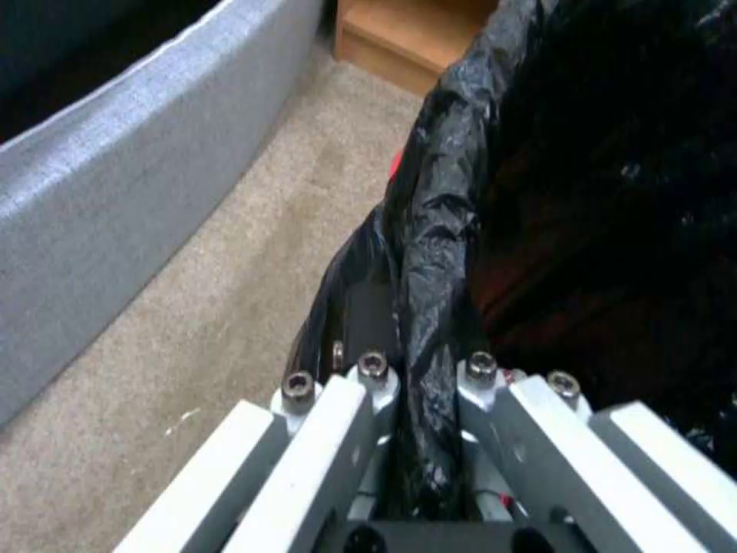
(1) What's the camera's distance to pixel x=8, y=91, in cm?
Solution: 27.8 cm
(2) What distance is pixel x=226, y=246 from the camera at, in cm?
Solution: 51.7 cm
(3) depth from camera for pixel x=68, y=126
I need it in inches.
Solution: 12.5 in
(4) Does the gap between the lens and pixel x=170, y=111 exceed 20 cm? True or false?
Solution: True
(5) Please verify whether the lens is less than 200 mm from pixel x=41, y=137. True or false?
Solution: False
